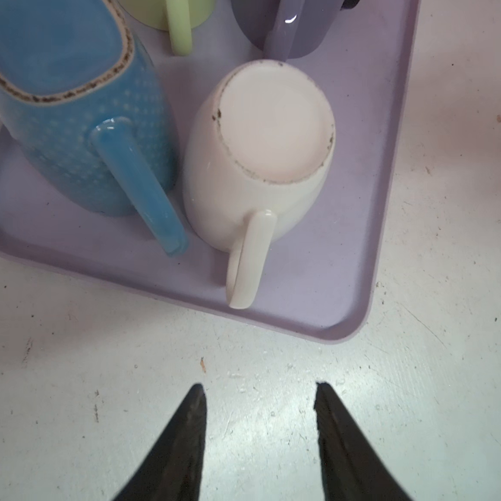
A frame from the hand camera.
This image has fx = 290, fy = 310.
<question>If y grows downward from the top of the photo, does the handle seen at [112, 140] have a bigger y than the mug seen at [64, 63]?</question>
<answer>yes</answer>
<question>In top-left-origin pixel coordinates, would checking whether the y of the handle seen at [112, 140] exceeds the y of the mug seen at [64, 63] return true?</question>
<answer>yes</answer>
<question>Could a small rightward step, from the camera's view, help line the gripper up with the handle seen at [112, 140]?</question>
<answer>no</answer>
